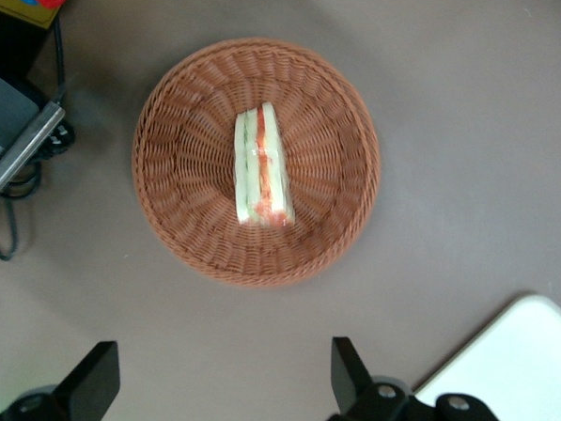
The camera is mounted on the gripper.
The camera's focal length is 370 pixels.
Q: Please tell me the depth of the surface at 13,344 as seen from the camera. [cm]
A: 56.8 centimeters
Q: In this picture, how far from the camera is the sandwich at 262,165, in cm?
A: 38.7 centimeters
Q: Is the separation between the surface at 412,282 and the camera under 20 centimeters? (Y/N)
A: N
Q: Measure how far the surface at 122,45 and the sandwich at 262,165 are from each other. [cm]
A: 25.4 centimeters
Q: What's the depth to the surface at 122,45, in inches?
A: 18.2 inches
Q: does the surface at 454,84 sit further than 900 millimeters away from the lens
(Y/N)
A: N
